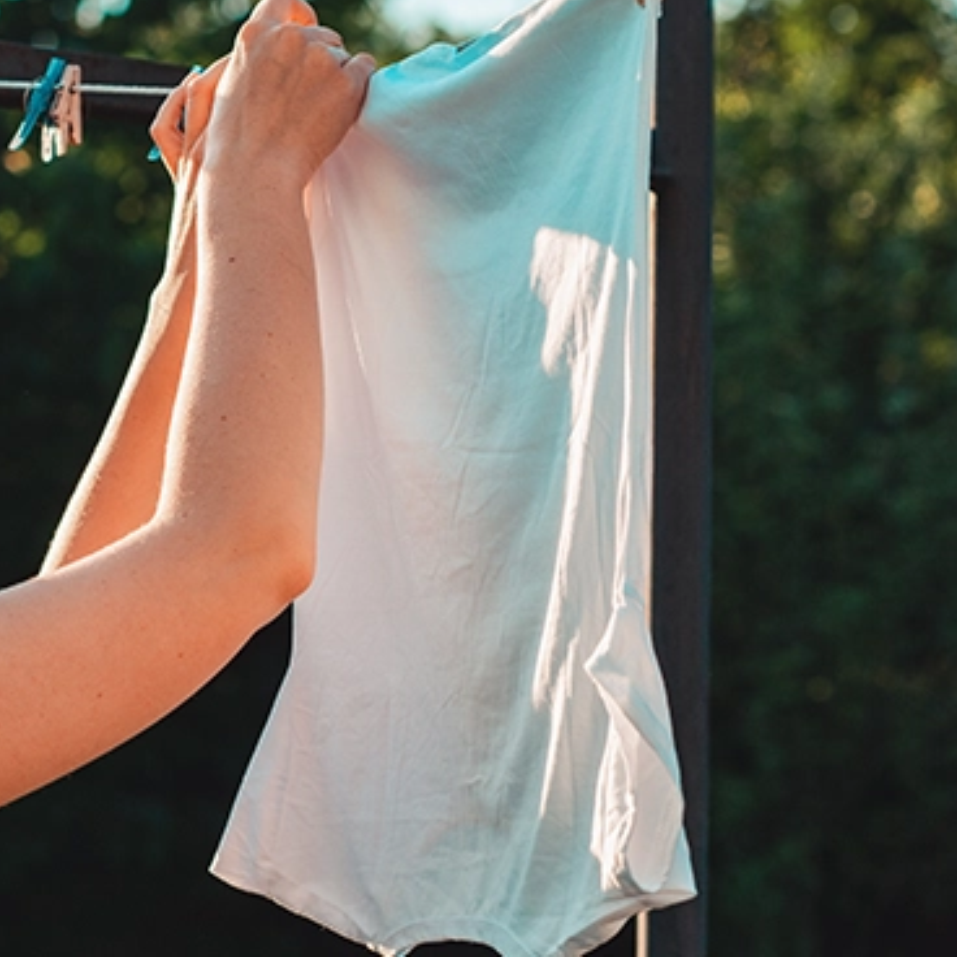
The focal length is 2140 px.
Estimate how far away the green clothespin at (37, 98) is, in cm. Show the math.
Endpoints: (54, 56), (20, 149)
Physical size: about 9.5 cm
Size in pixels = sqrt((54 - 20)^2 + (149 - 56)^2) = 99 px
Distance = focal length * physical size / size in pixels = 2140 * 9.5 / 99 = 205.4 cm
